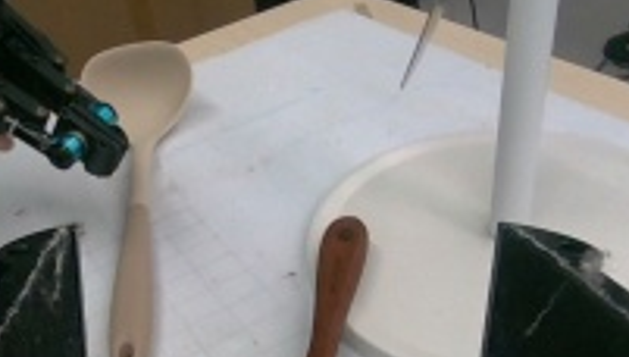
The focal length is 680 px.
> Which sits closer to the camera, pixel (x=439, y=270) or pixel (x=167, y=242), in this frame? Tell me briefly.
Should be pixel (x=439, y=270).
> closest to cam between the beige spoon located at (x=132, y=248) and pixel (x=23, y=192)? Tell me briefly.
The beige spoon located at (x=132, y=248), I think.
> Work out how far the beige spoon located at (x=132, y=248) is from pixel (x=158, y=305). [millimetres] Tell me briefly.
Roughly 38 millimeters.
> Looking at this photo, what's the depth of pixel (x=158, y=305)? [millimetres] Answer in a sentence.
I'd say 361 millimeters.
